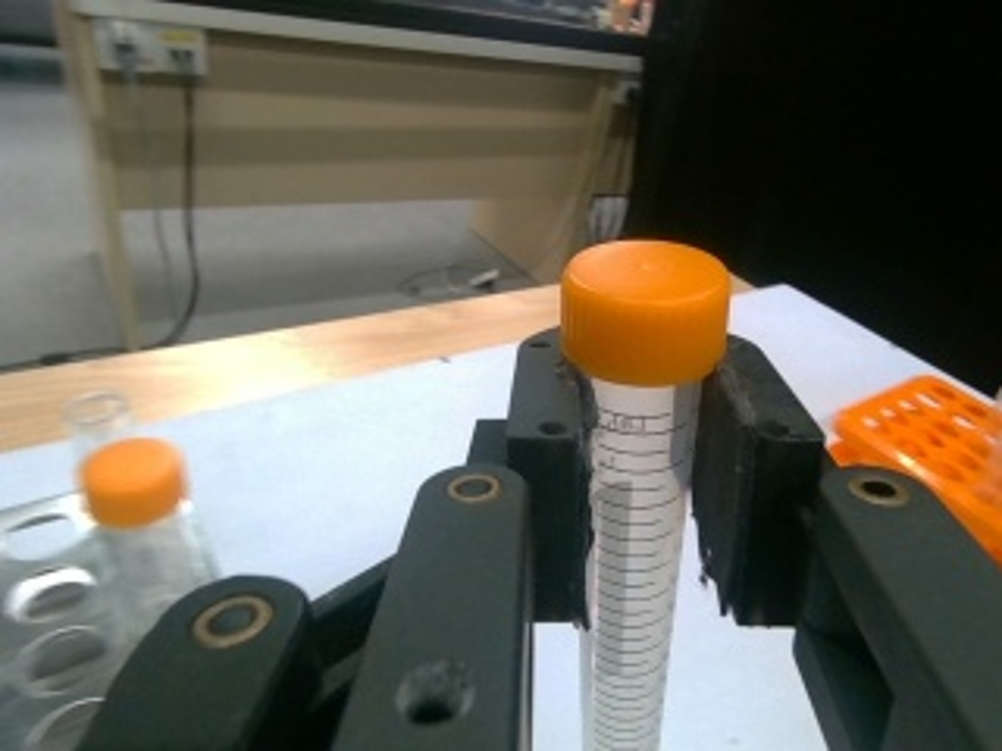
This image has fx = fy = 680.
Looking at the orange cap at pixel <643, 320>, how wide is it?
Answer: 2.2 centimeters
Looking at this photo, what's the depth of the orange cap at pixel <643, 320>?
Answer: 8.5 centimeters
